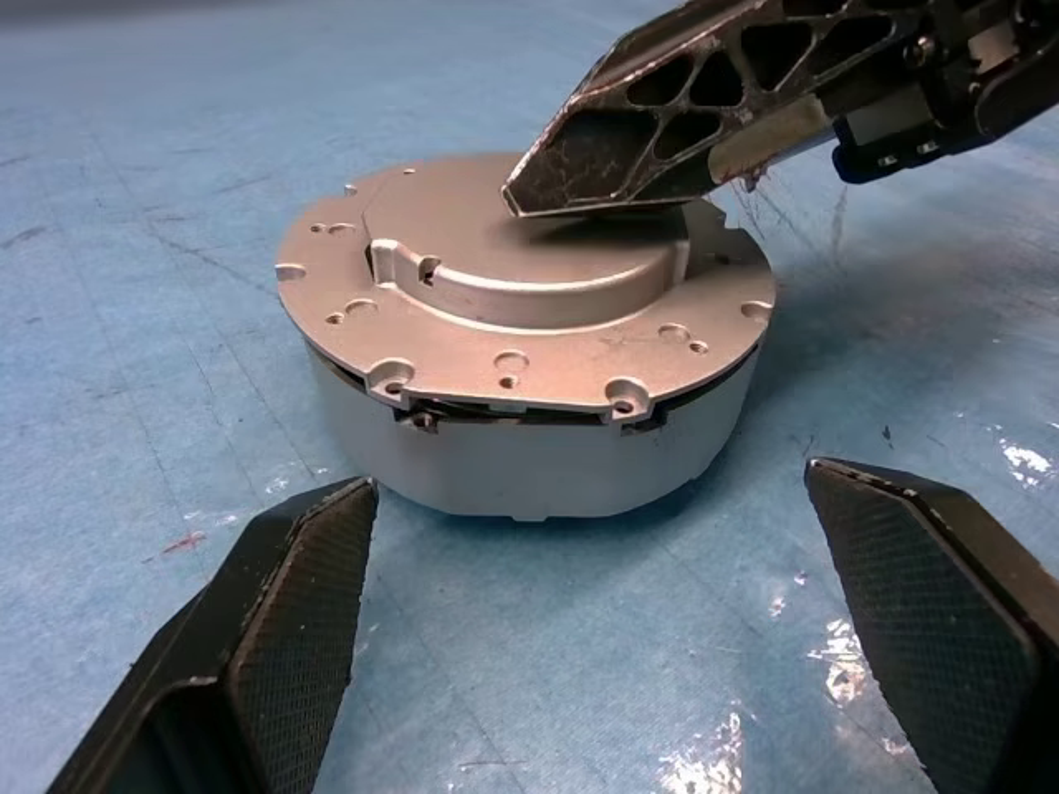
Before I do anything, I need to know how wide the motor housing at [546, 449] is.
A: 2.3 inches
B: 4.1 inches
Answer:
A
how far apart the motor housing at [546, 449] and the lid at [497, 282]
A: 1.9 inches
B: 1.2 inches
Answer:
B
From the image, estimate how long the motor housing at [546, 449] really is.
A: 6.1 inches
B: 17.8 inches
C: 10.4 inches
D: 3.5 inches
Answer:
D
